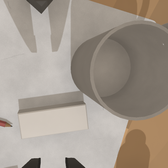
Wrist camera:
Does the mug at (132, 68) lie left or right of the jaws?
Right, no doubt.
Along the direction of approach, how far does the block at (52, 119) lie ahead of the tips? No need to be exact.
Still 11 cm.
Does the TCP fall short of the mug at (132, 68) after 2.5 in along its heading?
Yes
